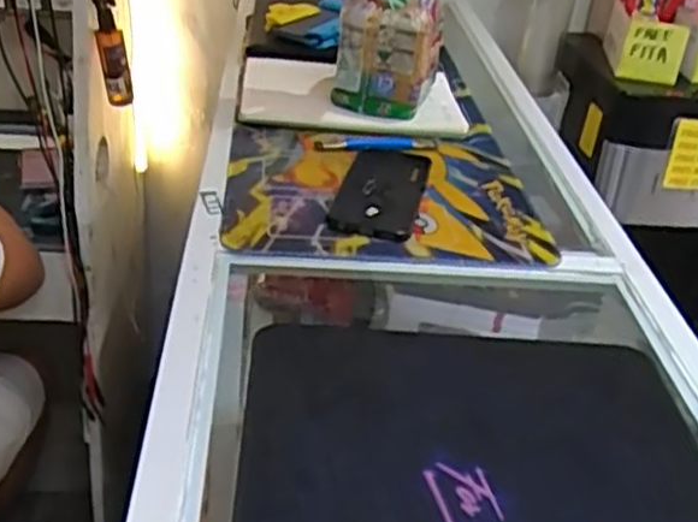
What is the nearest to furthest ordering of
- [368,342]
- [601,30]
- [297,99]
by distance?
[368,342] → [297,99] → [601,30]

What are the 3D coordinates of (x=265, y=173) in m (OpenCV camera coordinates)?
(-0.081, -0.085, 0.798)

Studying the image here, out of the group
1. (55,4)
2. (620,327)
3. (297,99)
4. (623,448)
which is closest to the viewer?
(623,448)

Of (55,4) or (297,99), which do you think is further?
(55,4)

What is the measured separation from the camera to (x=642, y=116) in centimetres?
123.4

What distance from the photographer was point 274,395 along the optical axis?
53.7cm

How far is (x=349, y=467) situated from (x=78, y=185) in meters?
0.738

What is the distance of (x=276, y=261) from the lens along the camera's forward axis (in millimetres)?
677

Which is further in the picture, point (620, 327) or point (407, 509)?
point (620, 327)

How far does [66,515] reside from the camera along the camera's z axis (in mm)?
1629

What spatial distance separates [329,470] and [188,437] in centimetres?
8.6

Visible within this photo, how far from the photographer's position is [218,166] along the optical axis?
793mm

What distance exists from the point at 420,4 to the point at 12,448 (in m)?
0.875

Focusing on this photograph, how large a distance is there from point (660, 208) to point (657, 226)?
0.049 meters

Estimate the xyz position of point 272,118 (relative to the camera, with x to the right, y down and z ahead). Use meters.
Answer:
(-0.082, -0.154, 0.880)

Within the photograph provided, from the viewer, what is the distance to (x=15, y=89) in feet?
4.347

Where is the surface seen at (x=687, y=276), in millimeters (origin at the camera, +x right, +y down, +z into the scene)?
(609, 26, 1486)

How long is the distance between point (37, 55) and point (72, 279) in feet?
1.264

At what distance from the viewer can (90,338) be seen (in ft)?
3.961

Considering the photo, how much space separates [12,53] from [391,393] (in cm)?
97.0

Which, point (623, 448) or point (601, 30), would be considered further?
point (601, 30)

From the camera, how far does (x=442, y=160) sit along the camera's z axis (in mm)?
850

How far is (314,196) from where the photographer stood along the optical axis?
76.1 cm
